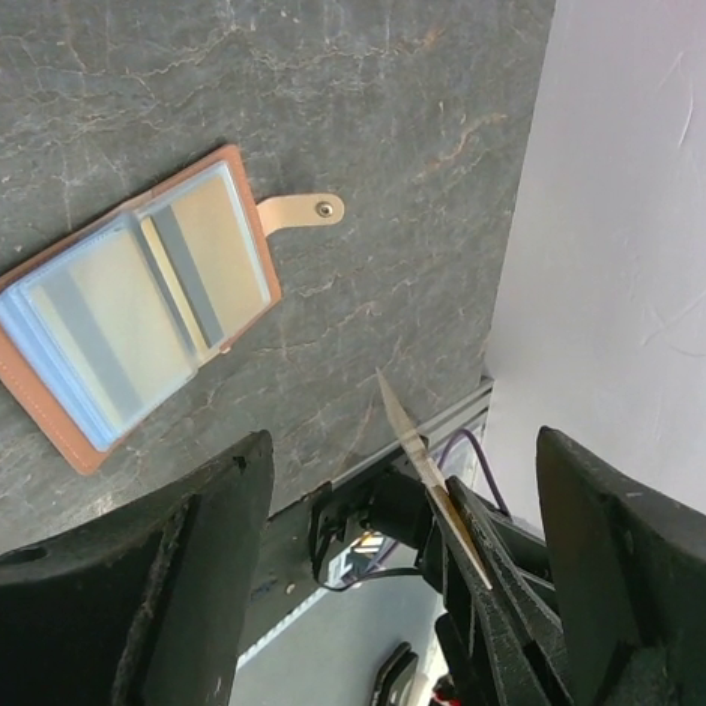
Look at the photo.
Q1. Would a 7 cm advance along the gripper axis move the fingertips beyond the level of the card holder at <116, 325>? Reply YES or NO.
A1. NO

Q2. Lateral avoidance of the sleeved cards at <197, 248>: which direction should the gripper move?
A2. Right

Q3. If the card holder at <116, 325> had to go to where the sleeved cards at <197, 248> is, what would the move be in the camera's left/right, up/down and forward/back directions? Use centimeters.
A3. Right: 2.8 cm; up: 4.2 cm; forward: 3.0 cm

